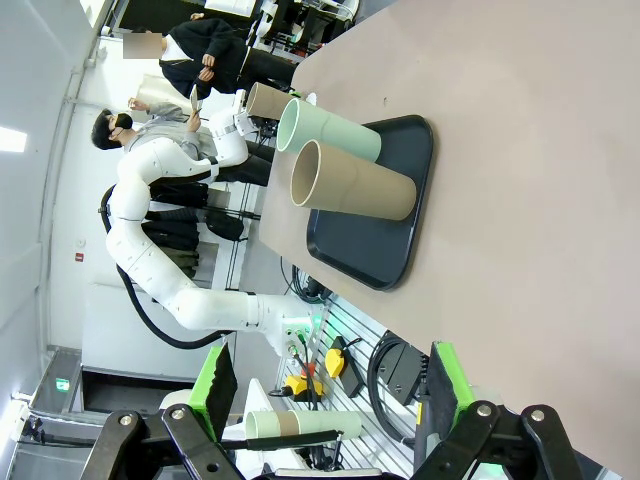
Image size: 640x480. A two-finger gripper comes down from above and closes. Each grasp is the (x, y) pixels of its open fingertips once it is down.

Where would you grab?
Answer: [[404, 140], [407, 106]]

